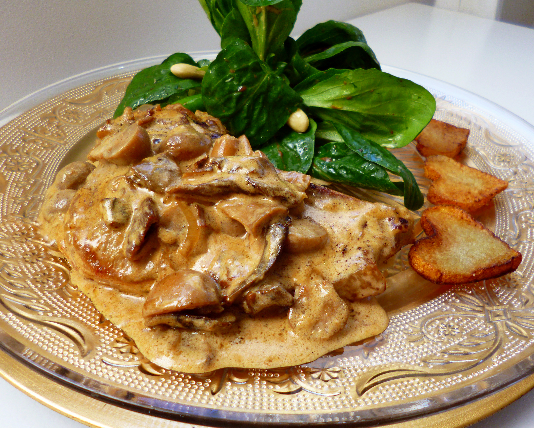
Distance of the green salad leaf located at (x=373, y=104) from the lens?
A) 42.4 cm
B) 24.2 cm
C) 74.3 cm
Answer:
B
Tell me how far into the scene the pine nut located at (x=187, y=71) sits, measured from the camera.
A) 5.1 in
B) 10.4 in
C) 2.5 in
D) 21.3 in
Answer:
B
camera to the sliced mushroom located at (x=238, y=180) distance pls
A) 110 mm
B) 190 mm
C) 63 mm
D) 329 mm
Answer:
B
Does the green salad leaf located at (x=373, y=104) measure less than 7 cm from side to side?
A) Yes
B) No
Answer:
A
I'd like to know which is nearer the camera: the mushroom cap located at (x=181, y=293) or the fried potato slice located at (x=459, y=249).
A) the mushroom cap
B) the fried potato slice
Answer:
A
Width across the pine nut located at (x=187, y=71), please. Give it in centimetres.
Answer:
0.7 cm
